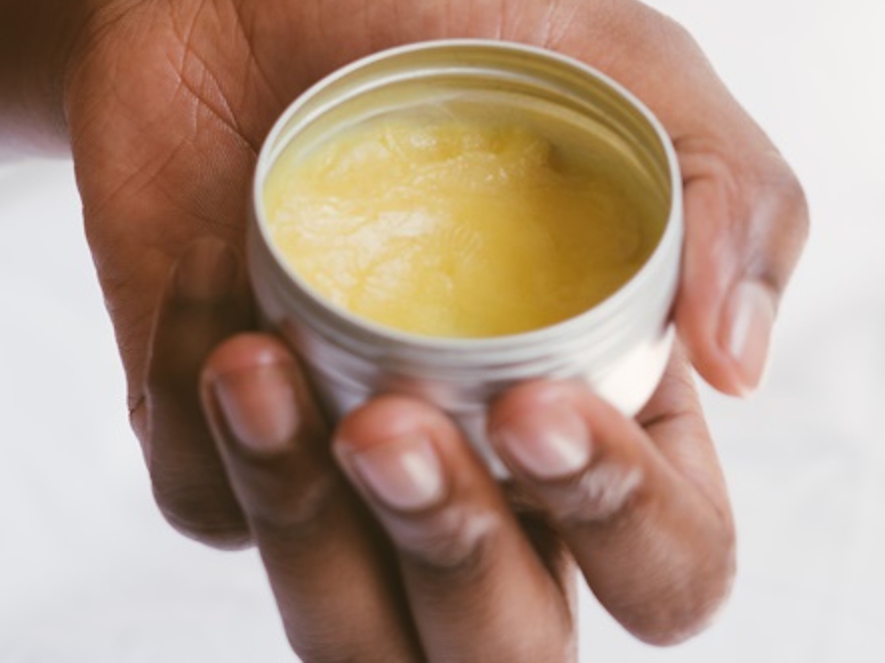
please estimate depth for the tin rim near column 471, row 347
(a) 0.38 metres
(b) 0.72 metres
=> (a) 0.38 metres
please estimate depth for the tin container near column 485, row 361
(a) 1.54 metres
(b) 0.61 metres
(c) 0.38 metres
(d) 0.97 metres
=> (c) 0.38 metres
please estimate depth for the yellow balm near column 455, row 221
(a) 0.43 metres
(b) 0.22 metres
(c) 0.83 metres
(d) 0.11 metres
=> (a) 0.43 metres
